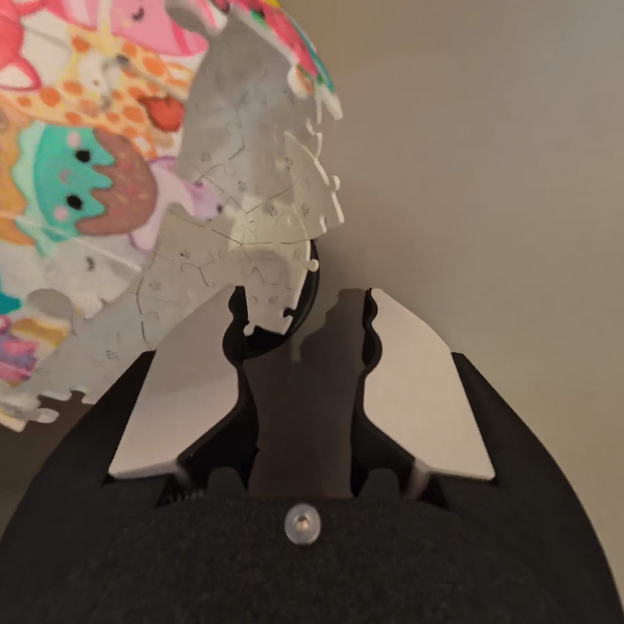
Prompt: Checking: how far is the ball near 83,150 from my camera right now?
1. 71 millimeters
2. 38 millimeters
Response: 2. 38 millimeters

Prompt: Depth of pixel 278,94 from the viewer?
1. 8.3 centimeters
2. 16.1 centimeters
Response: 1. 8.3 centimeters

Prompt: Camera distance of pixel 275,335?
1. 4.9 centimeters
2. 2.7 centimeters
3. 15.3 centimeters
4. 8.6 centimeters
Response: 3. 15.3 centimeters

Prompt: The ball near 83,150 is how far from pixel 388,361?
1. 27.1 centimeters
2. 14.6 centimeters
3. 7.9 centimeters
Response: 3. 7.9 centimeters

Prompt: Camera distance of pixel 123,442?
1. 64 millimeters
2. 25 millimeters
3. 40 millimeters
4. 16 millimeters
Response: 1. 64 millimeters

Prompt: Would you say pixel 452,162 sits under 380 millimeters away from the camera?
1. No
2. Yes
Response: 2. Yes

